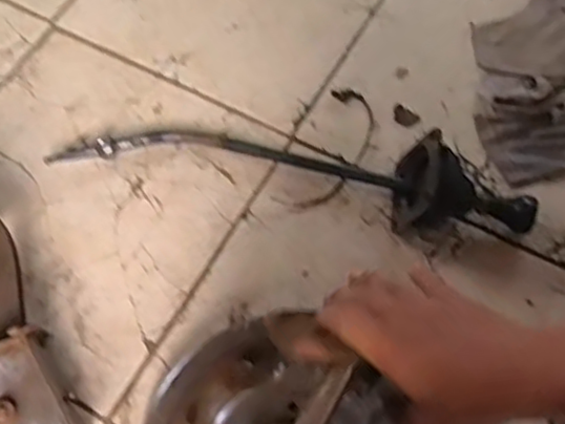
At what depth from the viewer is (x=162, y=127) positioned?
2.870 feet

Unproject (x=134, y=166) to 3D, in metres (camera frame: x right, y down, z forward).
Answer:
(-0.187, -0.058, 0.852)

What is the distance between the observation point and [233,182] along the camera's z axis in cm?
83.7

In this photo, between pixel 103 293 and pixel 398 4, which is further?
pixel 398 4

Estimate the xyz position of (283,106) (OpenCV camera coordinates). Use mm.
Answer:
(1, -136, 873)

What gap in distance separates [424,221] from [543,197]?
5.85 inches

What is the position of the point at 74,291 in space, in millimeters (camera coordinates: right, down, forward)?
(-246, 93, 794)

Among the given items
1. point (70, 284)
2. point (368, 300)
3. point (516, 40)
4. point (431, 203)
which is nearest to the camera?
point (368, 300)

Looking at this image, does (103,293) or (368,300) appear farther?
(103,293)

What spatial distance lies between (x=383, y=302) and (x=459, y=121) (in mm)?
456

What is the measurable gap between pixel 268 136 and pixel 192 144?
0.10 metres

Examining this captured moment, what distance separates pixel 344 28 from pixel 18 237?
0.50 metres

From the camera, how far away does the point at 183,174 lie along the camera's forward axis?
84.6 cm

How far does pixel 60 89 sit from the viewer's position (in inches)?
35.27

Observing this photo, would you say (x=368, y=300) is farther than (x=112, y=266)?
No

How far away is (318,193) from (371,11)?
10.97 inches

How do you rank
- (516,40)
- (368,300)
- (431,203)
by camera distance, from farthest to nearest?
(516,40) → (431,203) → (368,300)

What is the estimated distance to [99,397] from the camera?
0.74 m

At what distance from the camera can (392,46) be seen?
2.954ft

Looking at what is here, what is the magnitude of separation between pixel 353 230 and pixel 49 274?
365 millimetres

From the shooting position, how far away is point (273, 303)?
77.9 centimetres

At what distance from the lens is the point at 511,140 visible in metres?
0.83

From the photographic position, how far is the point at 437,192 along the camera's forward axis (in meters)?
0.72
